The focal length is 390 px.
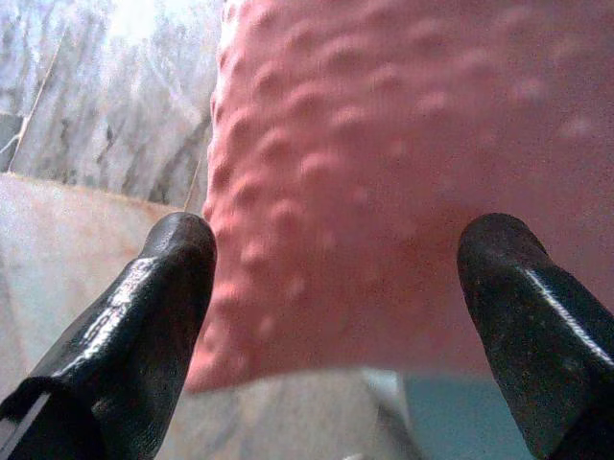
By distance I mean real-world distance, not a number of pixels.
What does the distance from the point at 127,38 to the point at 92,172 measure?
227 millimetres

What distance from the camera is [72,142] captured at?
0.598m

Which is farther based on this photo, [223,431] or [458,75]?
[223,431]

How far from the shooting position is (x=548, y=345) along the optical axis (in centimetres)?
6.4

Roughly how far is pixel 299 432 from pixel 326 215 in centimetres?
41.7

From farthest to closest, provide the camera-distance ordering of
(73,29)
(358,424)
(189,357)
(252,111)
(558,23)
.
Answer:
(73,29), (358,424), (252,111), (558,23), (189,357)

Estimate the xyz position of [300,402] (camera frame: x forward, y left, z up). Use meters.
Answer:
(0.464, 0.013, -0.202)

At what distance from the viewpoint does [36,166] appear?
0.599 metres

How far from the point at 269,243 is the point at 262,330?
2.6cm

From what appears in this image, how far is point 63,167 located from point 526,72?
0.654m

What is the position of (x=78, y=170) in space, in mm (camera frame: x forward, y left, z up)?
(586, 352, 92)

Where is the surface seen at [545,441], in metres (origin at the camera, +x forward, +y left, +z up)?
(0.067, -0.040, -0.036)

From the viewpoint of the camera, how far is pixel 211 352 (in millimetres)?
124

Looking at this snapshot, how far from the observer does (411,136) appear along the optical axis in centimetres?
11.2

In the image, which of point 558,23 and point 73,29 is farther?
point 73,29

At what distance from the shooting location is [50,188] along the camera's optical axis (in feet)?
1.926

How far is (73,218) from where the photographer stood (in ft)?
1.873

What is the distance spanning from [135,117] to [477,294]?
61.6cm

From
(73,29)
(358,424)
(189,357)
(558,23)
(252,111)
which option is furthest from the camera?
(73,29)

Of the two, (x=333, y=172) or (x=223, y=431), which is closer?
(x=333, y=172)

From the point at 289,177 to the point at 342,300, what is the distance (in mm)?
41

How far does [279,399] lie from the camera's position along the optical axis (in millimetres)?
467

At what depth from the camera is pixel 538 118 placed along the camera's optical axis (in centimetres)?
10.6
